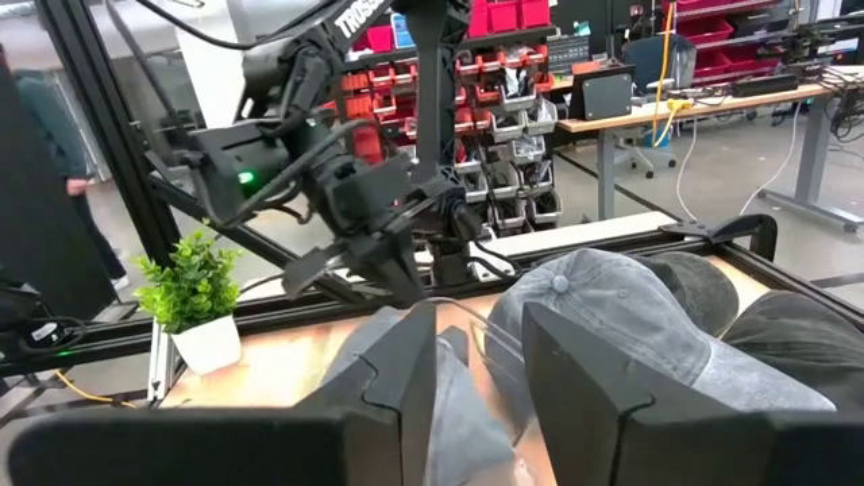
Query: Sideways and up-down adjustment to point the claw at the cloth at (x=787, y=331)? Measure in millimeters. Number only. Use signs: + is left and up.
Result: (-269, -128)
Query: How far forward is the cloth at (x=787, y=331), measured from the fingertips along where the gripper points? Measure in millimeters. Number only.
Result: 199
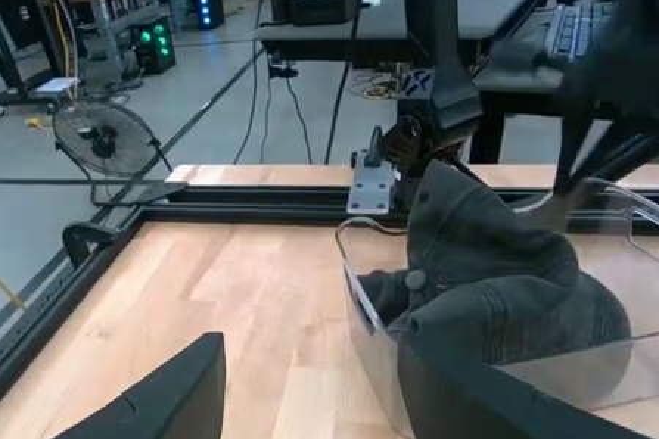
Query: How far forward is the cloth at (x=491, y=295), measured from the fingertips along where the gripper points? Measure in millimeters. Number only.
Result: 178
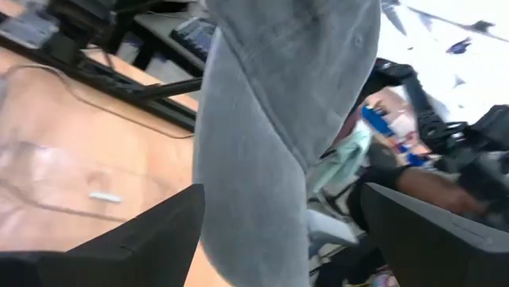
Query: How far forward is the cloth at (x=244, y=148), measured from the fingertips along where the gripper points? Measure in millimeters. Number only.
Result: 26
